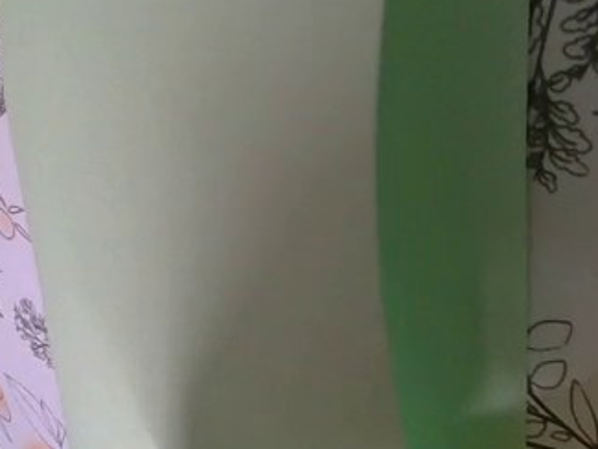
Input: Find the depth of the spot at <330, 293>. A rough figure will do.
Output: 10 cm
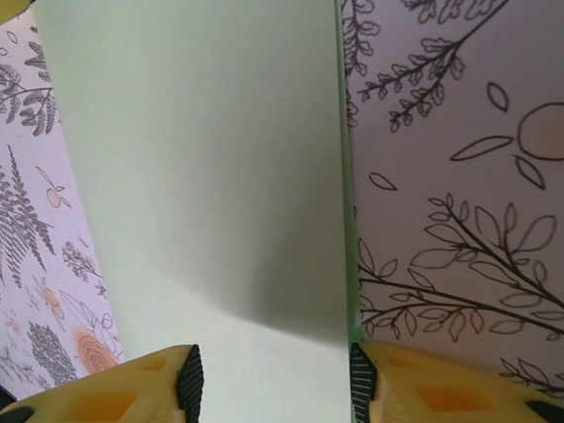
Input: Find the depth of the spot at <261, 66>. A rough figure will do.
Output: 8 cm
